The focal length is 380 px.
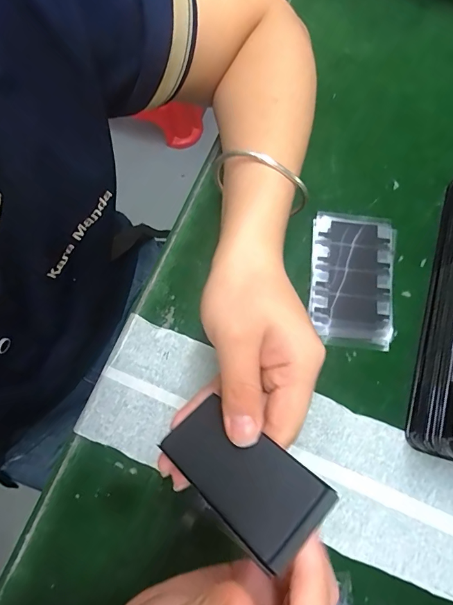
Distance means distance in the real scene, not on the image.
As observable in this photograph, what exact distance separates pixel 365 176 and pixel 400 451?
0.221 m

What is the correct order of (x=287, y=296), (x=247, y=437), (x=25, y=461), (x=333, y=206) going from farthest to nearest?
1. (x=25, y=461)
2. (x=333, y=206)
3. (x=287, y=296)
4. (x=247, y=437)

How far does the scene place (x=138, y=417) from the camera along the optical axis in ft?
0.905

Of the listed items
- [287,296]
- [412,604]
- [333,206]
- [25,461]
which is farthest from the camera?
[25,461]

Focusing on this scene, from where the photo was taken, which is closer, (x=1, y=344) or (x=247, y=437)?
(x=247, y=437)

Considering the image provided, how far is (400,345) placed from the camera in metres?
0.288

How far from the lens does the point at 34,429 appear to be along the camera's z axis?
0.426m

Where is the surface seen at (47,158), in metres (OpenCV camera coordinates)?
(-0.104, -0.084, 0.224)

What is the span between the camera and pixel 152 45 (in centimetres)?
23.6

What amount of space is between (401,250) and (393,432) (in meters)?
0.141

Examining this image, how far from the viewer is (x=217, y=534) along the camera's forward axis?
0.252m

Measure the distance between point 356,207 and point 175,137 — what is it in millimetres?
994

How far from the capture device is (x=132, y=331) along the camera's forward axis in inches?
11.43

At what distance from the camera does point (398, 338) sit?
11.42 inches

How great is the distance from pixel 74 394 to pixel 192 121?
38.24 inches

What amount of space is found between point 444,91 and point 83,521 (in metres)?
0.466

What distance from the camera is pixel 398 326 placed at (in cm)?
29.3

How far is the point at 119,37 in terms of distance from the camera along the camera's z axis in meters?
0.215

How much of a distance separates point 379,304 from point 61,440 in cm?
37.9

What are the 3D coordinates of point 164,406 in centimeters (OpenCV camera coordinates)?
(-4.5, 7.5, 27.8)

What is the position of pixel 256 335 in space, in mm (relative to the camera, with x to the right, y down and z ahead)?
(14, 15, 179)

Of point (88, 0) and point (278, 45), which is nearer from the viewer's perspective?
point (88, 0)

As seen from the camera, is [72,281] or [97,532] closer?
[97,532]
